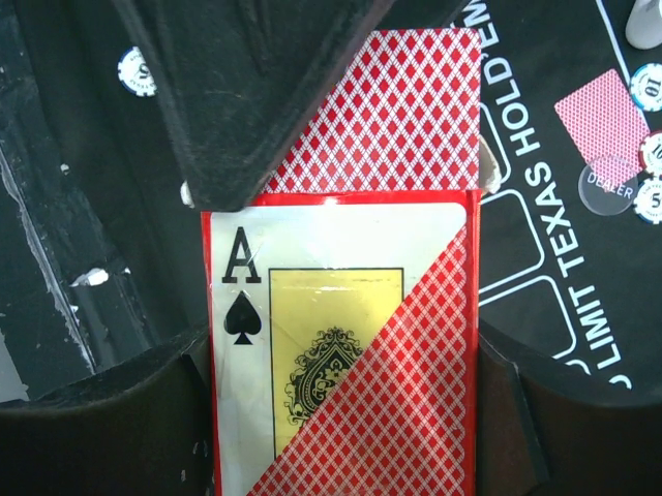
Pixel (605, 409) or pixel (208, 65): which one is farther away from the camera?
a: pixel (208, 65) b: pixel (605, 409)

a

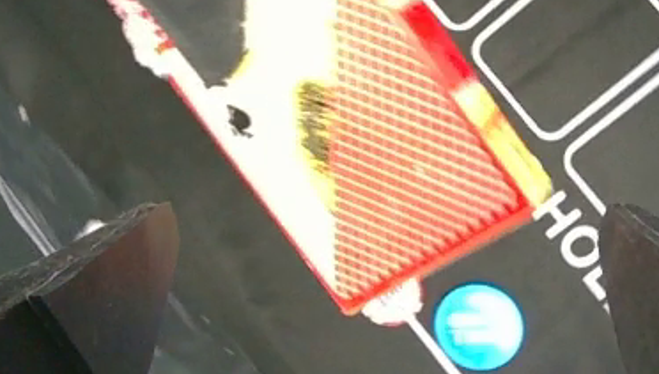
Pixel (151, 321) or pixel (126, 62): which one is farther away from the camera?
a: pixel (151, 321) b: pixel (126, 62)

b

